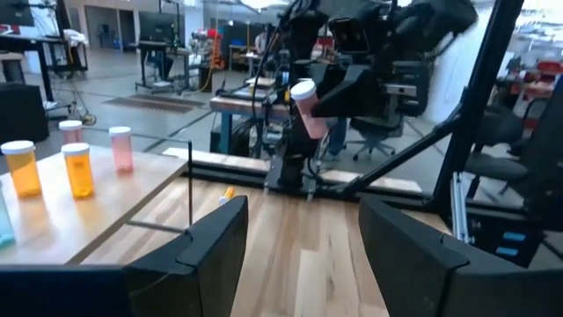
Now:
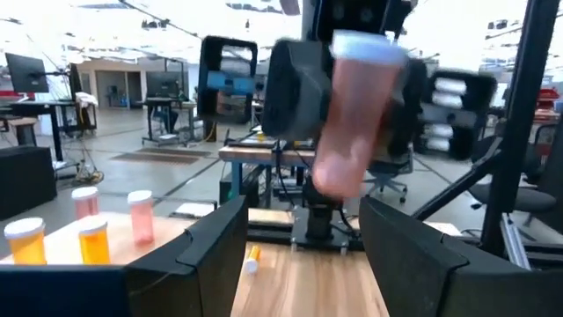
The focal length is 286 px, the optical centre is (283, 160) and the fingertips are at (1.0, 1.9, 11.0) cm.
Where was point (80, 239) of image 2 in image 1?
[67, 162]
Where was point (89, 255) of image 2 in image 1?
[76, 179]
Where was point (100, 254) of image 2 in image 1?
[85, 178]
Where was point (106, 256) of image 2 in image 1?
[90, 180]
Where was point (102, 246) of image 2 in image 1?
[86, 170]
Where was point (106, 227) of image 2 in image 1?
[88, 151]
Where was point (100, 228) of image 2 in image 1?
[83, 151]
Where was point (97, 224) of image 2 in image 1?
[80, 148]
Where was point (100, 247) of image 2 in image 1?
[85, 172]
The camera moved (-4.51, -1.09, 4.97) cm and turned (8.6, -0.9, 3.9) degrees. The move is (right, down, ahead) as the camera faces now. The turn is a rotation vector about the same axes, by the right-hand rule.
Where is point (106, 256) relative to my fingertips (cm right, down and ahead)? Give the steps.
In image 1: (90, 180)
Lens distortion: small, but there's too little parallax to triangulate reliably
Depth by eye ≈ 28.4 cm
Right of the camera ≈ -17.9 cm
Down from the camera ≈ 9.6 cm
Offset = (right, down, depth) − fingertips = (-17.9, 9.6, 28.4) − (1.0, 1.9, 11.0) = (-18.9, 7.7, 17.4) cm
Between the fingers? no
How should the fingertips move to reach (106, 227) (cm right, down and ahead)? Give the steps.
In image 1: (88, 151)
Lens distortion: small
With the camera's turn undone = (88, 151) rotated by (-8.6, 0.9, -3.9) degrees = (94, 207)
Disparity in y = 207 − 227 = -20 px
Pixels from centre = 207 − 160 = 47 px
Depth = (focal length × move down − pixels from centre × move ahead) ÷ disparity = (286 × (-1.09) − 47 × 4.97) ÷ (-20) = (-311.74 − 233.59) ÷ (-20) = -545.33 ÷ (-20) = 27.3 cm
Right of the camera ≈ -17.1 cm
Down from the camera ≈ 6.4 cm
Offset = (right, down, depth) − fingertips = (-17.1, 6.4, 27.3) − (1.0, 1.9, 11.0) = (-18.1, 4.5, 16.3) cm
Between the fingers? no
